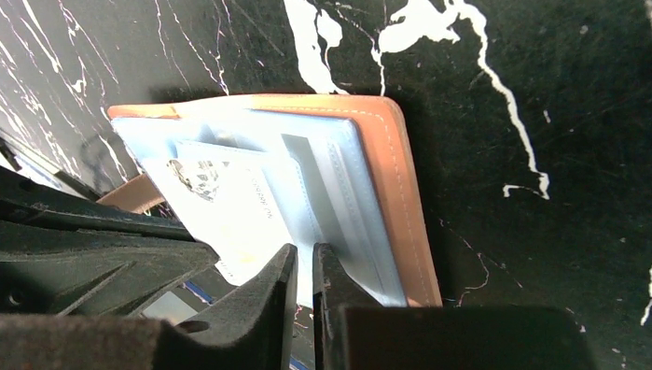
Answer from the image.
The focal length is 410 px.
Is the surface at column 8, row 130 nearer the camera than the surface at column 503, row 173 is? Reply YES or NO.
NO
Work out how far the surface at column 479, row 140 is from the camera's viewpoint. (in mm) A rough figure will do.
92
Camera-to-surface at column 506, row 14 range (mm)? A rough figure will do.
74
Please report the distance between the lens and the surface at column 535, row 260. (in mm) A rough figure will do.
102
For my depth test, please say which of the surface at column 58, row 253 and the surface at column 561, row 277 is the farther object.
surface at column 58, row 253
